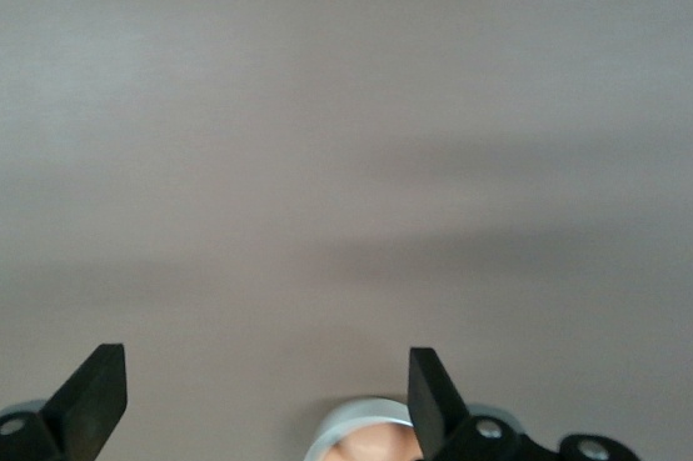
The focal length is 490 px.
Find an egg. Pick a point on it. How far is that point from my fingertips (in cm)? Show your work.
Where the fingertips would meet: at (271, 357), depth ≈ 16.4 cm
Egg: at (373, 447), depth ≈ 36.1 cm
Forward = object depth − fingertip depth = 36.1 − 16.4 = 19.7 cm
Right of the fingertips ≈ 6.3 cm
Down from the fingertips ≈ 14.1 cm
Straight-line distance = √(forward² + right² + down²) = √(19.7² + 6.3² + 14.1²) = 25.0 cm
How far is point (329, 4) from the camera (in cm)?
35.9
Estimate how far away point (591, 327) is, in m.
0.393
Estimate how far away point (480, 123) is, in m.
0.369
